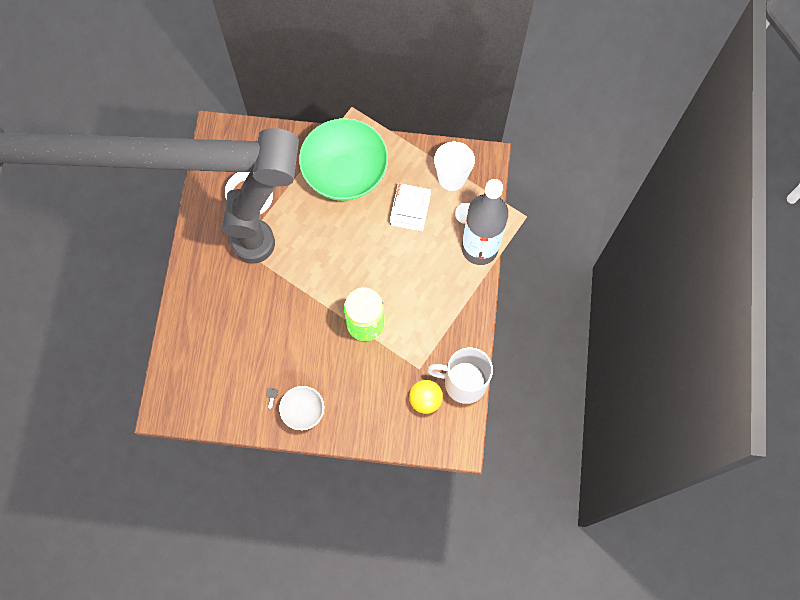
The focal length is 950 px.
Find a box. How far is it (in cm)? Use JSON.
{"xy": [410, 207], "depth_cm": 194.8}
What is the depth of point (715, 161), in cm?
159.7
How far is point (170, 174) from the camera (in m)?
2.793
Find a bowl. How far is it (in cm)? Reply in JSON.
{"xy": [343, 159], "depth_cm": 201.0}
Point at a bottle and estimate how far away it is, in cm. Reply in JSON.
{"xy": [485, 225], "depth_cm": 175.6}
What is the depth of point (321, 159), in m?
2.003
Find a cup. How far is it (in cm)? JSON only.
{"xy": [453, 164], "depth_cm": 199.9}
